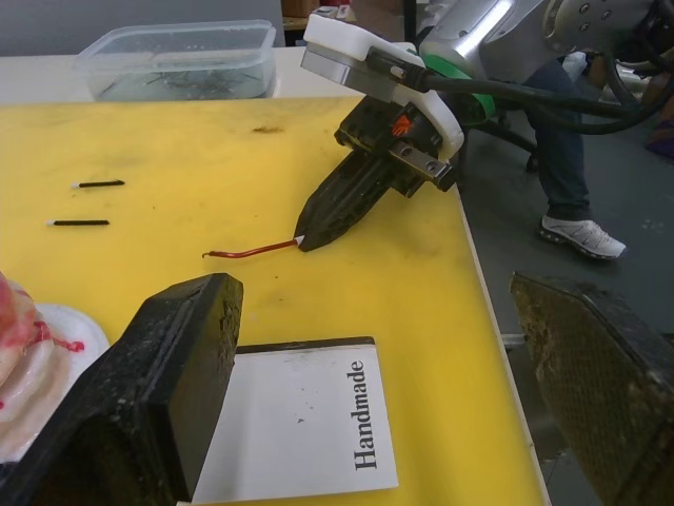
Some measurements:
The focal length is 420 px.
Input: Which would the camera see as farther away: the point at <399, 431> or the point at <232, 169>?
Output: The point at <232, 169>.
Input: What's the z-distance of the point at <363, 264> from the camera?
Output: Roughly 25.0 cm.
Input: How far is the point at <621, 353> from where the picture was taken?
Output: Roughly 6.4 cm.
Input: What is the depth value of the point at <440, 152>?
Output: Roughly 24.1 cm.
Input: is the point at <392, 104> closer than 50 cm to the camera
Write 1 for yes and 0 for no.
Output: 1
Input: Estimate the distance between the camera and the point at <656, 66>.
Output: Roughly 24.7 cm.
